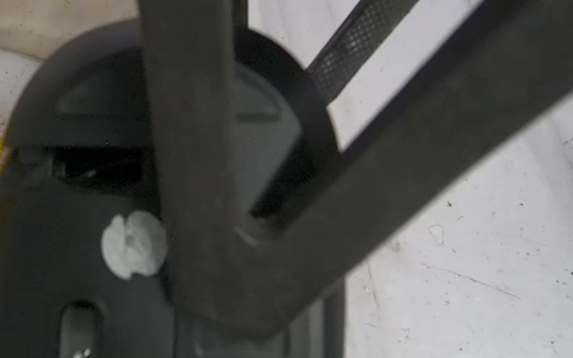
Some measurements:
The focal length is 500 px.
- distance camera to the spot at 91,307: 2.7 in
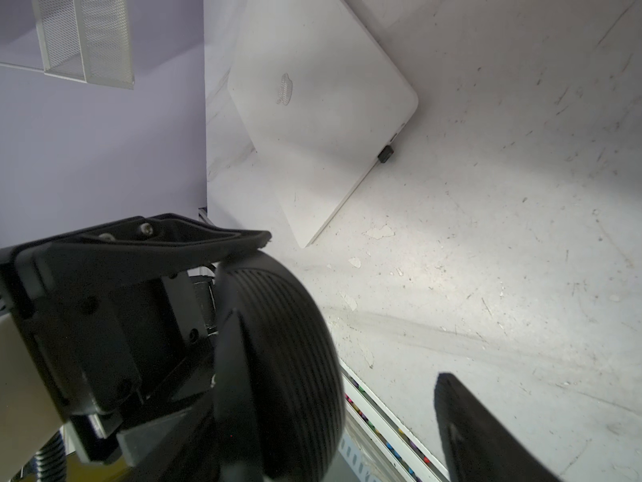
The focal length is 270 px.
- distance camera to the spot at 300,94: 12.2 in
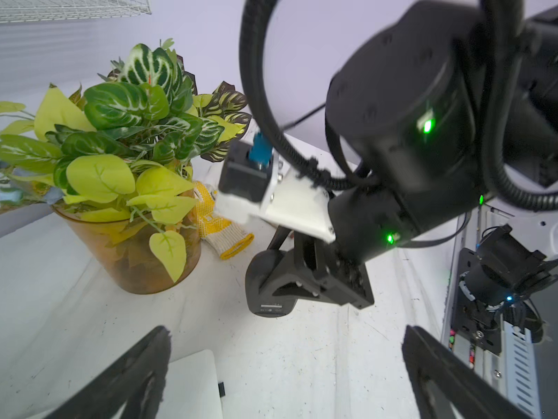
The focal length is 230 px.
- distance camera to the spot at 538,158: 4.5 in
